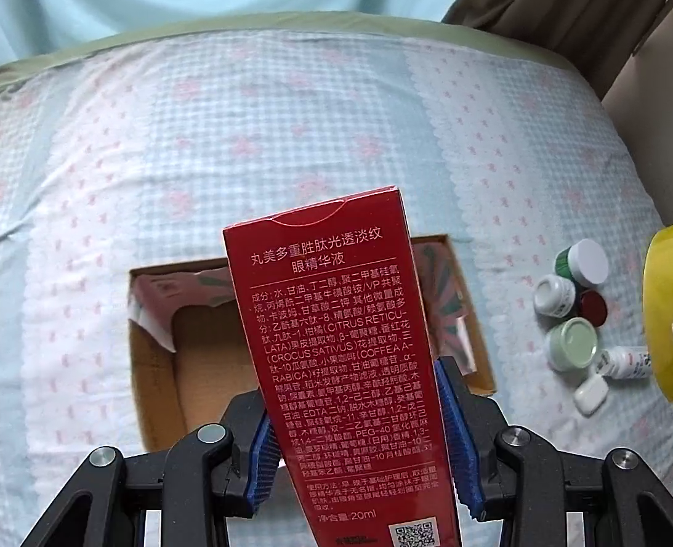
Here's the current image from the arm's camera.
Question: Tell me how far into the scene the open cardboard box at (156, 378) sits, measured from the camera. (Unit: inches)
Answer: Maybe 12.8 inches.

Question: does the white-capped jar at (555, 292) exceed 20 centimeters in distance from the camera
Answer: Yes

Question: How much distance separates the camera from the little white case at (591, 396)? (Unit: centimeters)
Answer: 41.7 centimeters or so.

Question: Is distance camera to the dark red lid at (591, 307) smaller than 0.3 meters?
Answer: No

